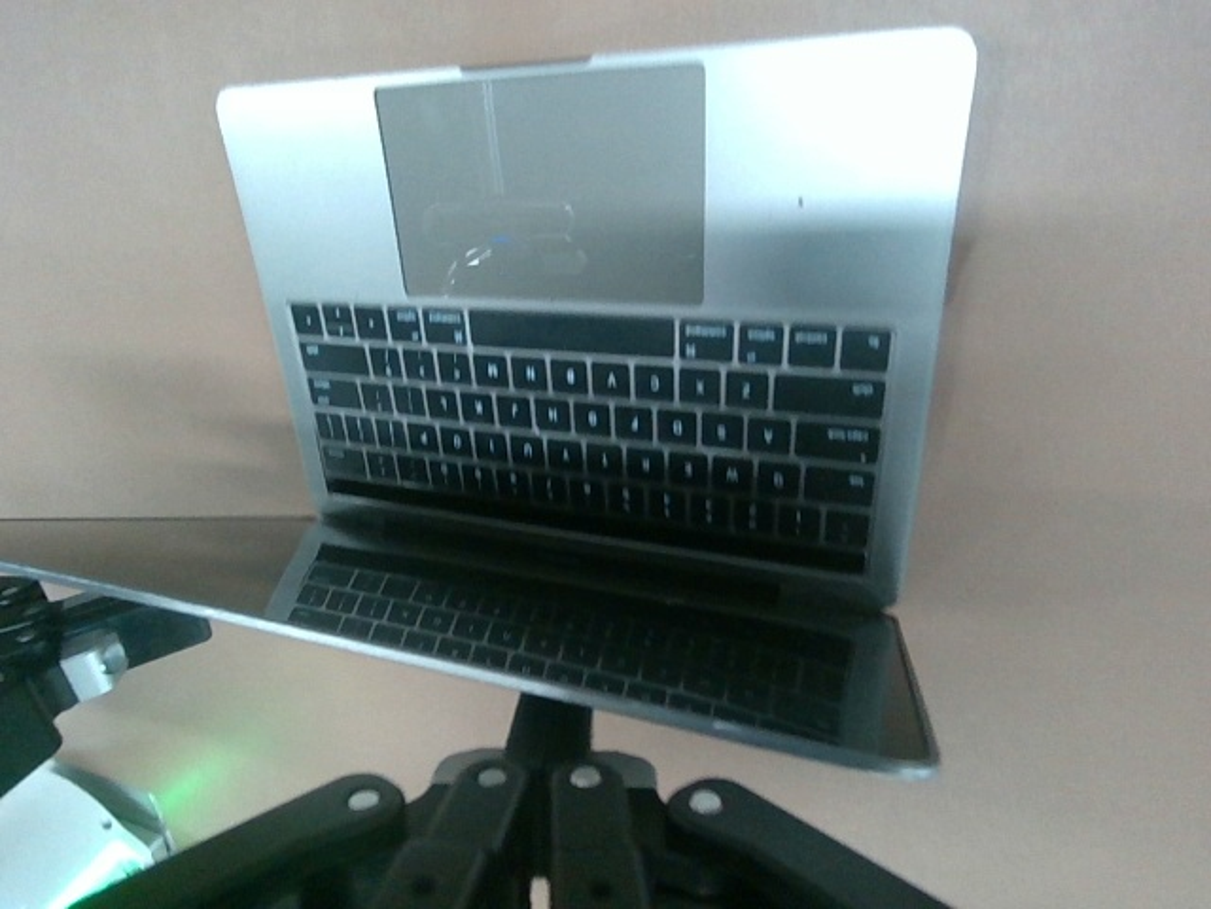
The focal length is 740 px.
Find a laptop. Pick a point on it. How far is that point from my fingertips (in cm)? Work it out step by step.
Where the fingertips would meet: pixel (562, 724), depth ≈ 16.4 cm
Laptop: pixel (602, 307), depth ≈ 29.4 cm
Forward = object depth - fingertip depth = 29.4 - 16.4 = 13.0 cm
Right of the fingertips ≈ 0.8 cm
Down from the fingertips ≈ -12.0 cm
Distance = √(forward² + right² + down²) = √(13.0² + 0.8² + (-12.0)²) = 17.7 cm
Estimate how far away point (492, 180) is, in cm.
28.9
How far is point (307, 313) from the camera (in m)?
0.349
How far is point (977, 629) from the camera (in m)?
0.302
